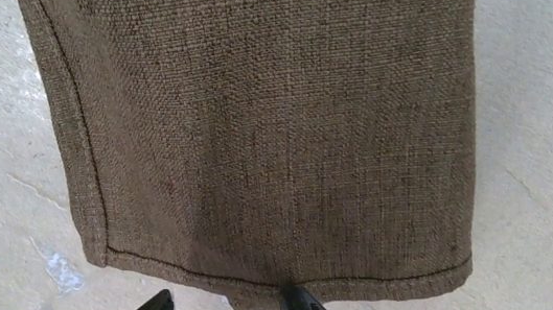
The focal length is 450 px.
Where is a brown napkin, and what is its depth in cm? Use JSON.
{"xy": [261, 97], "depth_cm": 11.8}
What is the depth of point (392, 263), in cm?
14.9
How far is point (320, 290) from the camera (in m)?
0.155
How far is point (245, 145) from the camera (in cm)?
12.6
